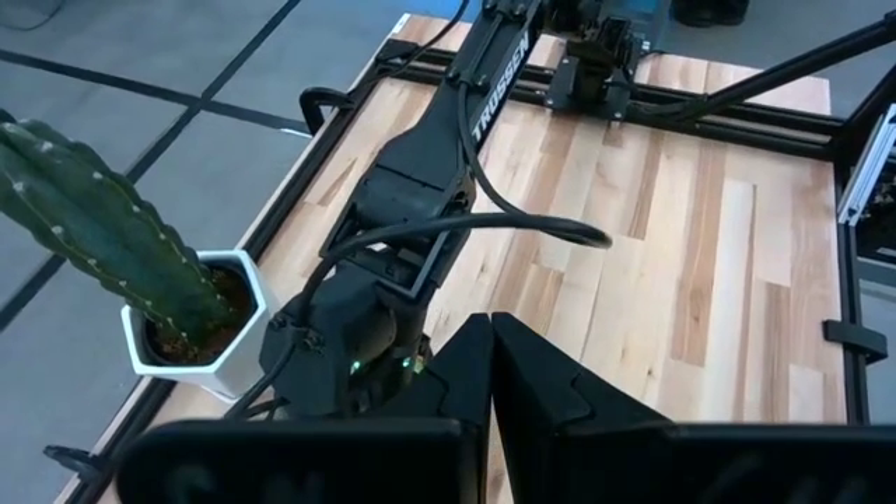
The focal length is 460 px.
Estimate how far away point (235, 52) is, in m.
2.289
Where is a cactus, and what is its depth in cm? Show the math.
Location: (105, 240)
Endpoints: (78, 269), (140, 198)
Apparent size = √((140 - 78)² + (269 - 198)²) = 94 px
Physical size ≈ 6.8 cm
Depth = focal length · physical size / apparent size = 460 · 6.8 / 94 = 33.3 cm
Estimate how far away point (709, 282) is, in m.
0.567
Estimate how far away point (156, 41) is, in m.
2.385
